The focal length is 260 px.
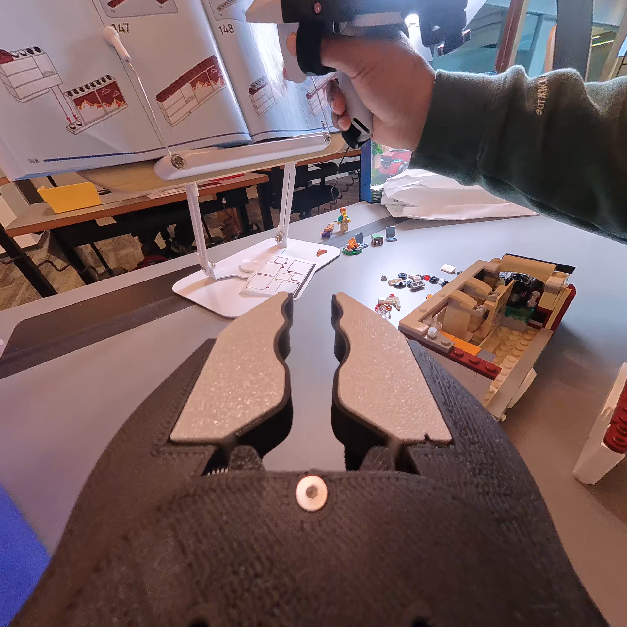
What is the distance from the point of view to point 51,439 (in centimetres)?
19.8

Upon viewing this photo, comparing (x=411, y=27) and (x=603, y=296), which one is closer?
(x=411, y=27)

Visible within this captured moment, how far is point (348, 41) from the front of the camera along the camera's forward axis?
21.2 cm

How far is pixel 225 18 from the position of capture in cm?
24.3

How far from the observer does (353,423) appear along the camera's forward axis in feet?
0.23

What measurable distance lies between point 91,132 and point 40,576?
27.5 centimetres

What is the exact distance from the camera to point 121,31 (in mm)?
203

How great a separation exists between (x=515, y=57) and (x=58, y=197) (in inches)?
241.40

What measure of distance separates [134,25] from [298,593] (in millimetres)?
345

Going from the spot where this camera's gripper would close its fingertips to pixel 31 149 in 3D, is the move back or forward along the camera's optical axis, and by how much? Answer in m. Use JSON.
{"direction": "forward", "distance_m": 0.032}

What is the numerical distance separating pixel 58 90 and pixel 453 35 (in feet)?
0.96

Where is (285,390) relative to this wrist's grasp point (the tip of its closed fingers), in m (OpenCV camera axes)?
(-0.008, 0.031, -0.069)

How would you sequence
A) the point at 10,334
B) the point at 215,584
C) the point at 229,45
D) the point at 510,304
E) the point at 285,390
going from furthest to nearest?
the point at 10,334 → the point at 229,45 → the point at 510,304 → the point at 285,390 → the point at 215,584

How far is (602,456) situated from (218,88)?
14.80 inches

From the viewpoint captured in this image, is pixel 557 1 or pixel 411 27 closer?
pixel 411 27

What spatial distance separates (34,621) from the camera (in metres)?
0.04

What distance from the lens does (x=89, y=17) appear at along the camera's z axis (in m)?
0.19

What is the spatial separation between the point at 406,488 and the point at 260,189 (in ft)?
6.91

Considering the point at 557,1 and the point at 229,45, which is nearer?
the point at 229,45

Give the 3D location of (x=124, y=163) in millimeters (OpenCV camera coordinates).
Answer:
(-153, -121, 212)

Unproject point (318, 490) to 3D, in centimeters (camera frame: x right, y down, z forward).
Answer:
(0.1, 3.5, 5.2)

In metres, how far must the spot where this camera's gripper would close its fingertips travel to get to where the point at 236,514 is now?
0.11

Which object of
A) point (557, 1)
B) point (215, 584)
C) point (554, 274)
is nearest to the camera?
point (215, 584)

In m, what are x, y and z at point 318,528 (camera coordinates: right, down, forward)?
(0.001, 0.037, 0.045)

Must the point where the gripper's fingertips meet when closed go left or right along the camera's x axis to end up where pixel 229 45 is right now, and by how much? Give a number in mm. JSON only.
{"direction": "left", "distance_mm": 79}

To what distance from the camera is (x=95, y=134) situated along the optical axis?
198 millimetres

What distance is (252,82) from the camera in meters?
0.26
